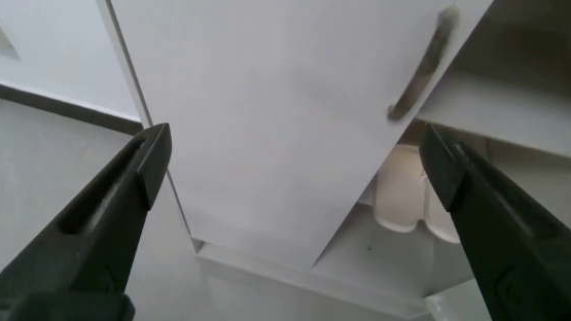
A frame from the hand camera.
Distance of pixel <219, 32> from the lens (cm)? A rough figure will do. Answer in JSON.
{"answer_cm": 26}
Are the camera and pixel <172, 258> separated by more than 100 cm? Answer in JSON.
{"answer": false}
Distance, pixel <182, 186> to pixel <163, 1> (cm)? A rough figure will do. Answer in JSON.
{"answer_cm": 32}
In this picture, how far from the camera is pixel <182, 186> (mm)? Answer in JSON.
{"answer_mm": 519}
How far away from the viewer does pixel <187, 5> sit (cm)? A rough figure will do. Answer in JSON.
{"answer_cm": 25}
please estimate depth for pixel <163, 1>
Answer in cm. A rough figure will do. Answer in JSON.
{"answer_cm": 25}
